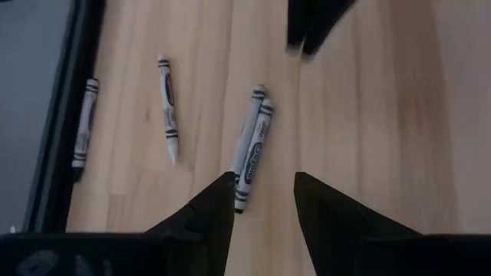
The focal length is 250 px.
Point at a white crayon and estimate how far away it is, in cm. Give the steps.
Pixel: (242, 188)
Opposite edges: (236, 211), (269, 100)
Apparent span = sqrt((269 - 236)^2 + (211 - 100)^2) = 116 px
Actual span ≈ 7.8 cm
Distance from the camera = focal length * actual span / apparent span = 250 * 7.8 / 116 = 16.8 cm
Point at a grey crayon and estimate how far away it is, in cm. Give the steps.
Pixel: (93, 83)
Opposite edges: (75, 182), (93, 78)
Apparent span = sqrt((93 - 75)^2 + (182 - 78)^2) = 106 px
Actual span ≈ 8.9 cm
Distance from the camera = focal length * actual span / apparent span = 250 * 8.9 / 106 = 21.0 cm
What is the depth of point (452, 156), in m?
0.143
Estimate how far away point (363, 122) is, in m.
0.159
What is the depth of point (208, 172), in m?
0.178
